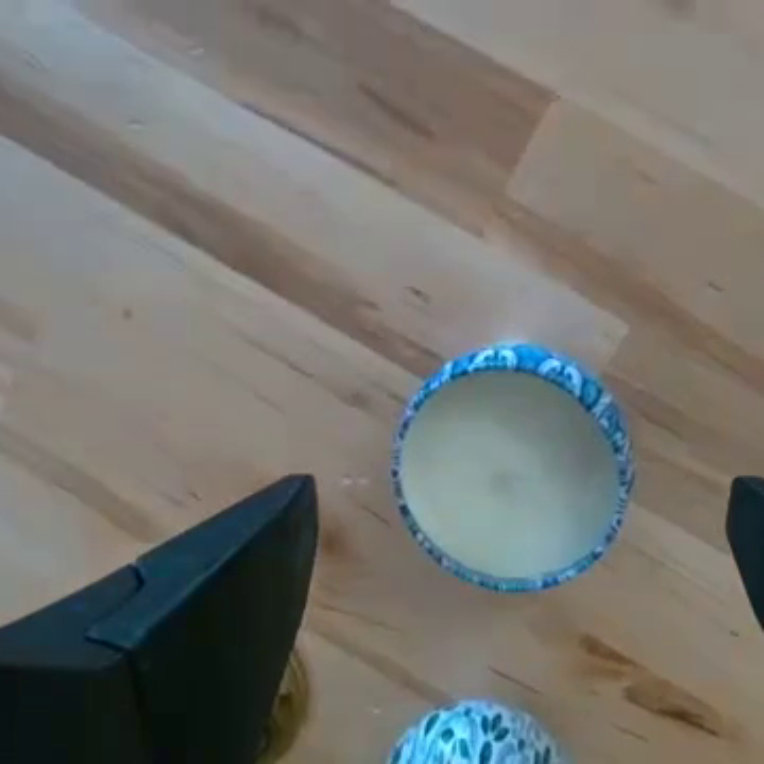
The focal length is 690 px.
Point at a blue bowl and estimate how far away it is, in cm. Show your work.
Location: (504, 359)
Edges: (474, 581), (552, 350)
Size in pixels = sqrt((552 - 474)^2 + (581 - 350)^2) = 244 px
True size: about 6.4 cm
Depth = focal length * true size / size in pixels = 690 * 6.4 / 244 = 18.1 cm
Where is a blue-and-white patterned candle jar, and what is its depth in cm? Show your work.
Location: (512, 448)
Edges: (474, 583), (551, 351)
Size in pixels = sqrt((551 - 474)^2 + (583 - 351)^2) = 244 px
True size: about 6.4 cm
Depth = focal length * true size / size in pixels = 690 * 6.4 / 244 = 18.1 cm
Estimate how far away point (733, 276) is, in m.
0.188
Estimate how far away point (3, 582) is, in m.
0.247
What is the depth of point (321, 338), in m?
0.210
